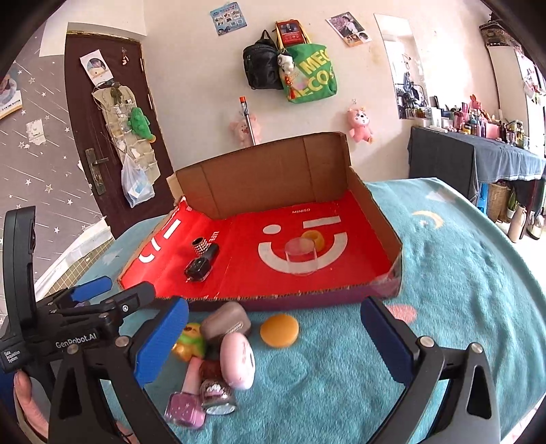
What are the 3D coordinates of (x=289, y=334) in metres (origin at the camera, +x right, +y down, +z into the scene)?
(0.015, 0.089, 0.179)

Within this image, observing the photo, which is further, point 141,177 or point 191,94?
point 191,94

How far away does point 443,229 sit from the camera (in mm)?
255

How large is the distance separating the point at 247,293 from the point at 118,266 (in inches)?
14.88

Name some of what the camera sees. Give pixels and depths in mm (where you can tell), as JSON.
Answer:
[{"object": "clear glass", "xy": [300, 256]}, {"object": "black bottle", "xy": [201, 263], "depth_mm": 296}, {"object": "cardboard tray", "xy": [259, 171], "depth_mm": 394}, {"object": "studded black cup", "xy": [200, 245], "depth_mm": 330}, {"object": "green-capped toy bottle", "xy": [189, 343], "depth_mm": 171}, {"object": "orange ring", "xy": [313, 236]}]

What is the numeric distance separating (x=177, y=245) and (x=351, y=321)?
12.65 inches

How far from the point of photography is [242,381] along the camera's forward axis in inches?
5.27

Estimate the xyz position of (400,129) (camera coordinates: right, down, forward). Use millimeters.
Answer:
(914, -776, 1160)

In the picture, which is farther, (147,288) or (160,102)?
(160,102)

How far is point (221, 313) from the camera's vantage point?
180mm

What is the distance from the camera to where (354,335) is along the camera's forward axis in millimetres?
174

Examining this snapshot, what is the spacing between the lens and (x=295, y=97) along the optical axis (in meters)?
1.03

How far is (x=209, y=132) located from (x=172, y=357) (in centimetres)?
146.6

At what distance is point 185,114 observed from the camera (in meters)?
1.24

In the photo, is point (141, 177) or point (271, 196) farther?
point (141, 177)

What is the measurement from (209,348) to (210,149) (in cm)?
146.9

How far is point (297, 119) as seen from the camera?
4.015ft

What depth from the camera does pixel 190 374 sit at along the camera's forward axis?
158 mm
